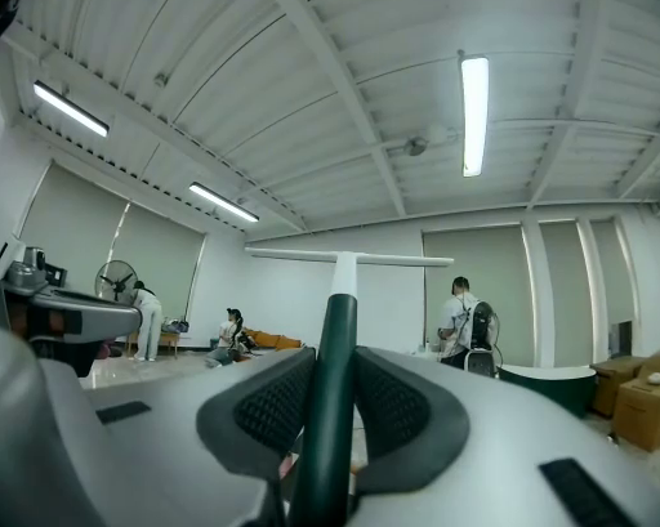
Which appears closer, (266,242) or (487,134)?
(487,134)

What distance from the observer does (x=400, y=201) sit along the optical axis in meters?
2.489

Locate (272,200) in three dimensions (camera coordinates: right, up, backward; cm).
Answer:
(-95.6, 104.0, -306.1)

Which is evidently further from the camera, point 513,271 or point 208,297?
point 208,297

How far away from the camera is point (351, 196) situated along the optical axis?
2853 mm

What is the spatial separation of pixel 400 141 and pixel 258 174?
1.915 meters

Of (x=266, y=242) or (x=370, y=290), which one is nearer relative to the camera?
(x=370, y=290)

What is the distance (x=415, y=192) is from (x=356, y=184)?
2.850 ft

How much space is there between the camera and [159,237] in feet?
10.464

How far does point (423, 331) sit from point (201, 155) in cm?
370.8

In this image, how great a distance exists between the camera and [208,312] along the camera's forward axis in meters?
3.839

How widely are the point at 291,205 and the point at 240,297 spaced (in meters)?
2.588

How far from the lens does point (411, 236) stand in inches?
115.48

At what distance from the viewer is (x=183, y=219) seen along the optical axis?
3544 millimetres

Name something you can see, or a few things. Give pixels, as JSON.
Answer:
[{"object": "blade", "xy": [349, 260]}, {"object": "green handle", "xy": [328, 419]}]

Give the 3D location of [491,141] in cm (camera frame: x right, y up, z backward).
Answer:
(165.7, 125.4, -141.1)

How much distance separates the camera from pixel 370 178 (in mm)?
2380

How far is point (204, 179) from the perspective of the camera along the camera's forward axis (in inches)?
104.91
